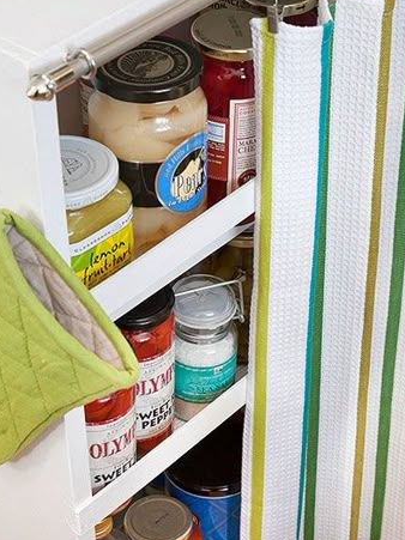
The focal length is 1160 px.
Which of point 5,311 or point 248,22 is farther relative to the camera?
point 248,22

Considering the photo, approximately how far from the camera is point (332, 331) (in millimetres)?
1275

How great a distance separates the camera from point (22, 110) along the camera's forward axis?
852 millimetres

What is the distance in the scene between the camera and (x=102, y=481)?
114 cm

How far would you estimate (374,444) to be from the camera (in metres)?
1.46

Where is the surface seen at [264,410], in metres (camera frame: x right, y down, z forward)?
(0.07, 0.15, 1.25)

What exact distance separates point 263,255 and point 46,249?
0.99 feet

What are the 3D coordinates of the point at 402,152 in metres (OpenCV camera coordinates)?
(0.21, -0.12, 1.23)

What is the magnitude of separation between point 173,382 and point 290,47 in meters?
0.38

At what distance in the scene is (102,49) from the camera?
85 centimetres

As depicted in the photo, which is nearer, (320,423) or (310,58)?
(310,58)

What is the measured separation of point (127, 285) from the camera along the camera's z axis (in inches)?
39.7

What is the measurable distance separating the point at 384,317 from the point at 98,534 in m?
0.42

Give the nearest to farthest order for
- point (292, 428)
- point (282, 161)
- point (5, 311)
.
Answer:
point (5, 311) < point (282, 161) < point (292, 428)

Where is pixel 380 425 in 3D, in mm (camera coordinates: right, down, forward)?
(222, 194, 1437)

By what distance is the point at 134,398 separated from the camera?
113 cm

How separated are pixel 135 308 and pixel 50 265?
0.76 ft

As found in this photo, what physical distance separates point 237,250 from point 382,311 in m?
0.19

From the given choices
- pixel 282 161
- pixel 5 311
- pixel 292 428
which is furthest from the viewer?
pixel 292 428

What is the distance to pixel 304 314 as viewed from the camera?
1.21 m

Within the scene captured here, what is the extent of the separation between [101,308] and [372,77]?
1.21 ft

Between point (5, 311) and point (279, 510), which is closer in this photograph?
point (5, 311)

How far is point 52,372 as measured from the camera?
0.91m
